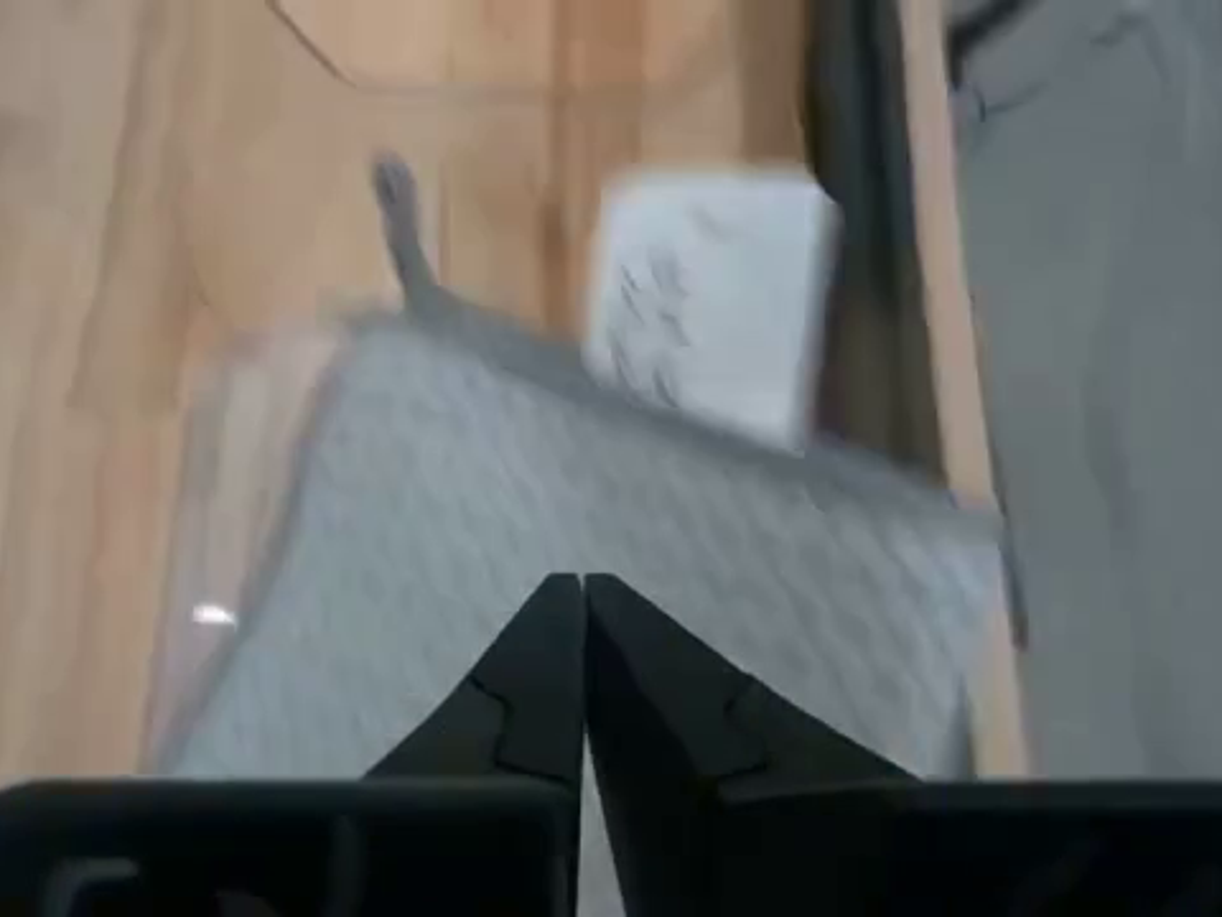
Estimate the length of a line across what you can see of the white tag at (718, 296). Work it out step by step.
Actual span ~ 3.6 cm
Opposite edges: (590, 279), (822, 311)
Apparent span = sqrt((822 - 590)**2 + (311 - 279)**2) = 234 px
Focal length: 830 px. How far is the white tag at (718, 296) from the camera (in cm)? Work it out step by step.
Depth = focal length * actual span / apparent span = 830 * 3.6 / 234 = 12.8 cm
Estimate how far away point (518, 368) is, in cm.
14.3
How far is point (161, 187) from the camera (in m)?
0.217
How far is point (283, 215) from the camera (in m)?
0.215
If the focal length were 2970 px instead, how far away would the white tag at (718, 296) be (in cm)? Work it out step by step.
Depth = focal length * actual span / apparent span = 2970 * 3.6 / 234 = 45.7 cm
